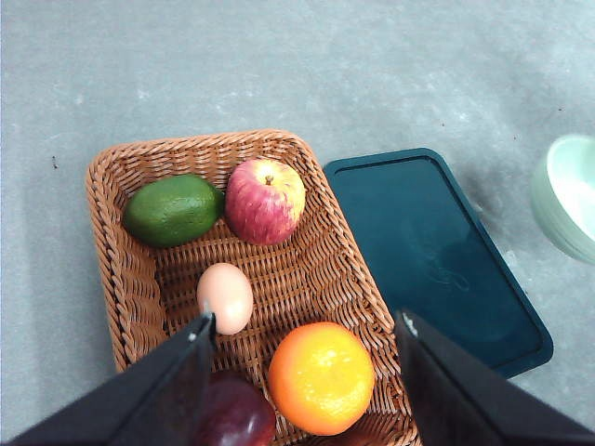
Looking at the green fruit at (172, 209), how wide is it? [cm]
Maybe 5.5 cm.

